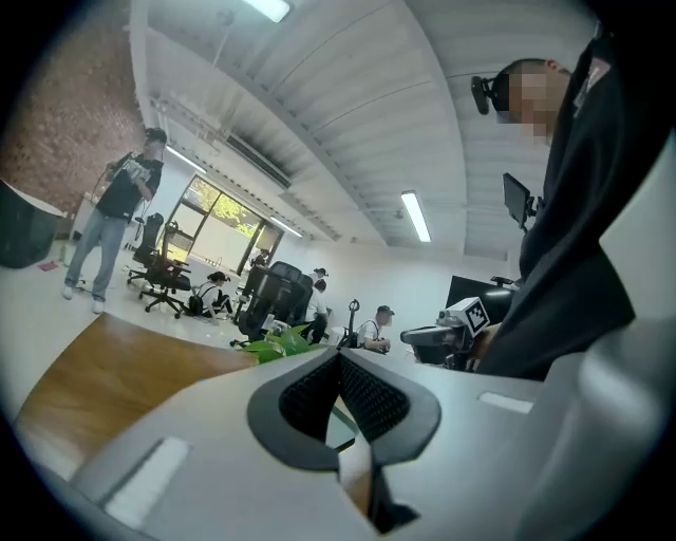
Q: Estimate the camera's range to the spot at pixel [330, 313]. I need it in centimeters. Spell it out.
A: four hundred two centimetres
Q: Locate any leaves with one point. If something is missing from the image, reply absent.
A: [277, 343]
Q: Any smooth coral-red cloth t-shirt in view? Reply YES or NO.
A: NO
